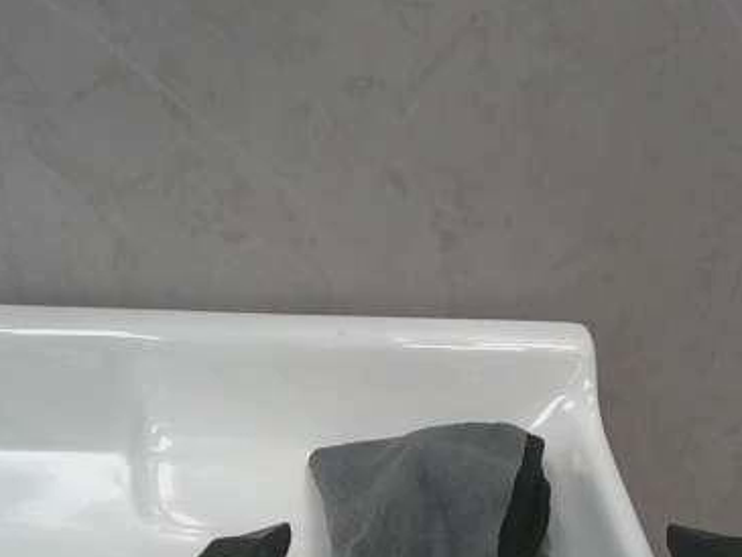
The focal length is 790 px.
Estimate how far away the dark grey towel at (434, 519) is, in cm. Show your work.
Real size ~ 8.5 cm
Edges: (327, 529), (548, 510)
Size in pixels = sqrt((548 - 327)**2 + (529 - 510)**2) = 222 px
Distance from the camera = focal length * real size / size in pixels = 790 * 8.5 / 222 = 30.2 cm
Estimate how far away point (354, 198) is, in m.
0.36
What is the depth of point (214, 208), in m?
0.36
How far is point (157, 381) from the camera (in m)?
0.36
